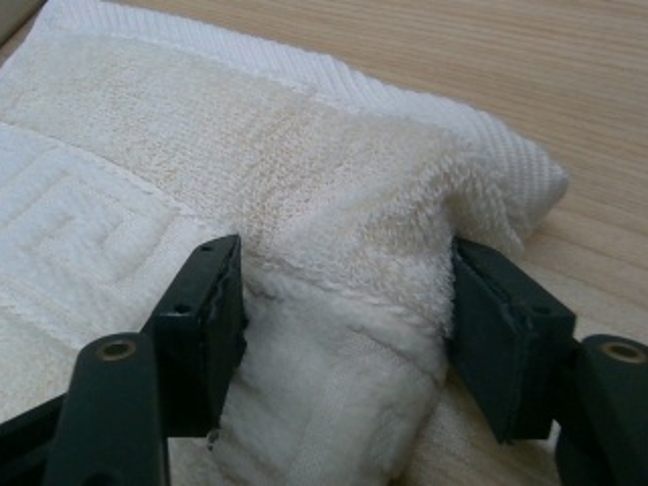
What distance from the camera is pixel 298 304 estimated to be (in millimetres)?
82

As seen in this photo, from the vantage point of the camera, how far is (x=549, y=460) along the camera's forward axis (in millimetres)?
86

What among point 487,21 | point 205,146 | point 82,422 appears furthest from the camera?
point 487,21

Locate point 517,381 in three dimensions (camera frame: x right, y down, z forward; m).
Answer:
(0.030, 0.022, 0.069)

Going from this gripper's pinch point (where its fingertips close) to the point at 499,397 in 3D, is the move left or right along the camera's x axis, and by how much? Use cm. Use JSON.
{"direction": "right", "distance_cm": 2.5}

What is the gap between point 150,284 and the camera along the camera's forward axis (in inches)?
3.34

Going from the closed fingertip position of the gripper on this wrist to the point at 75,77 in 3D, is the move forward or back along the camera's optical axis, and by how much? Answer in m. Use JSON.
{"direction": "forward", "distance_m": 0.019}

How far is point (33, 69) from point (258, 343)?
0.409 ft

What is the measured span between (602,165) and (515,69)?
4.1 cm

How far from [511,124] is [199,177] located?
0.300 ft

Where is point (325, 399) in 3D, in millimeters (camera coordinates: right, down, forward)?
(0, 27, 76)

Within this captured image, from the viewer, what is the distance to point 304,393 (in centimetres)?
7.7

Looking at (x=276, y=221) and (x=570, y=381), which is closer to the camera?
(x=570, y=381)

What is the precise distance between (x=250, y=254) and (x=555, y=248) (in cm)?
7.7

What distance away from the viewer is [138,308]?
0.082 m

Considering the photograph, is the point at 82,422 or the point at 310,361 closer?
the point at 82,422

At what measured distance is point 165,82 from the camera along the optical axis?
0.123 metres

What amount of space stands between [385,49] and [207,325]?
0.126m

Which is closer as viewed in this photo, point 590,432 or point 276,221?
point 590,432

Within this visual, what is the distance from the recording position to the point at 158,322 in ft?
0.212

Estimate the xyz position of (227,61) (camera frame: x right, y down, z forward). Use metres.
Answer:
(-0.027, -0.050, 0.120)

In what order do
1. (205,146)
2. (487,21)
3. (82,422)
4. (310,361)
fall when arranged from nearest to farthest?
(82,422), (310,361), (205,146), (487,21)

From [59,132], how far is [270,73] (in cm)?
6.8

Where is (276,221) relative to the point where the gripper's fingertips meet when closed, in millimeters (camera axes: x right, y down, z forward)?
(-13, -13, -25)

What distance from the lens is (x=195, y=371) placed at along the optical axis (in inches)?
2.65

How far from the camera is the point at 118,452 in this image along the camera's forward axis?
0.046 metres

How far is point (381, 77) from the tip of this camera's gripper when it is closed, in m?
0.076
